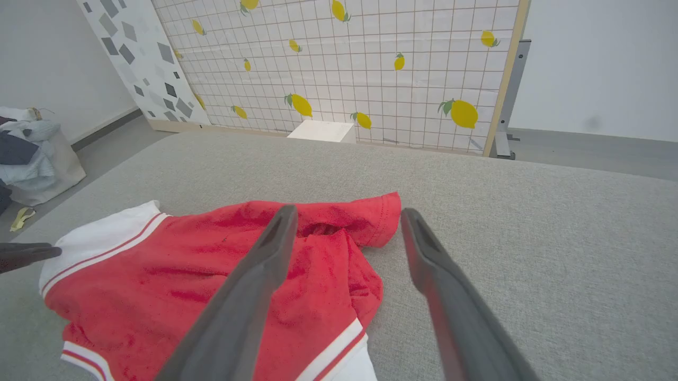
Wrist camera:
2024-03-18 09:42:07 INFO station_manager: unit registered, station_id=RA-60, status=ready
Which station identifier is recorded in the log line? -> RA-60
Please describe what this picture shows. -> An open gripper is positioned above a crumpled red and white garment on a grey surface, with a white grid panel decorated with yellow lemons standing behind it.
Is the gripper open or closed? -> The gripper is open.
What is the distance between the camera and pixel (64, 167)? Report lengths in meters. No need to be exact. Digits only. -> 1.24
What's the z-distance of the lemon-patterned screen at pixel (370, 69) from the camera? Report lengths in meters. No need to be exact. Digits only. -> 0.85
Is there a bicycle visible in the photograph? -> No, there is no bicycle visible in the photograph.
